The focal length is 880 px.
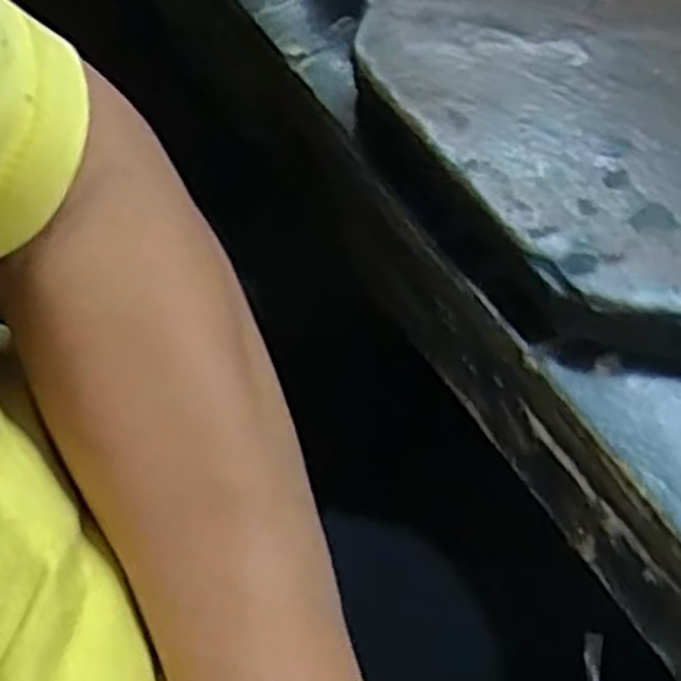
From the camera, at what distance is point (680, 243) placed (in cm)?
29.3

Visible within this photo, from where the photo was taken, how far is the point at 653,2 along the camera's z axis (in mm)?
357

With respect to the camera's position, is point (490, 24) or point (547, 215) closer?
point (547, 215)

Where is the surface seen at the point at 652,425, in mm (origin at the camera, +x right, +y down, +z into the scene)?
(101, 28, 279)

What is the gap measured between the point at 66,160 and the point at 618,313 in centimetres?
17.1

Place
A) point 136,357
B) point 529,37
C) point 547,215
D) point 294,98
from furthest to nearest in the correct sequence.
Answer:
point 294,98
point 529,37
point 547,215
point 136,357

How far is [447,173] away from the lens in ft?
1.083

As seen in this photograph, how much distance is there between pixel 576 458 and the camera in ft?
0.967

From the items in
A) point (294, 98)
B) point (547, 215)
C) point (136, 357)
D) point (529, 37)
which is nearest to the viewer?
point (136, 357)

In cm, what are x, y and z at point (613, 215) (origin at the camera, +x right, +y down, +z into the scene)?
(9.3, -4.1, 30.3)

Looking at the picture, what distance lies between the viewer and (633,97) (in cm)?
33.2

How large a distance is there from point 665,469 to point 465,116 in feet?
0.491

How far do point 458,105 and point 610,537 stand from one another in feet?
0.547

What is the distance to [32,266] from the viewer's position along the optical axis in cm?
25.8

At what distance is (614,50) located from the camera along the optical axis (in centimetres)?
34.6

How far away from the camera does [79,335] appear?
0.840ft

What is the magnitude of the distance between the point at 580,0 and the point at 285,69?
12.3cm

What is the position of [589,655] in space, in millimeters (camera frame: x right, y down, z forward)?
(99, 125, 331)

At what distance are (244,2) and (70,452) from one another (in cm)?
23.9

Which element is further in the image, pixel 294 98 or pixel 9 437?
pixel 294 98

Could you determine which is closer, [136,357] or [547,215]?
[136,357]

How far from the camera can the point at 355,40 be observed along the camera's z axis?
0.369 m

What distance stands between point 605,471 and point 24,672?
182 mm
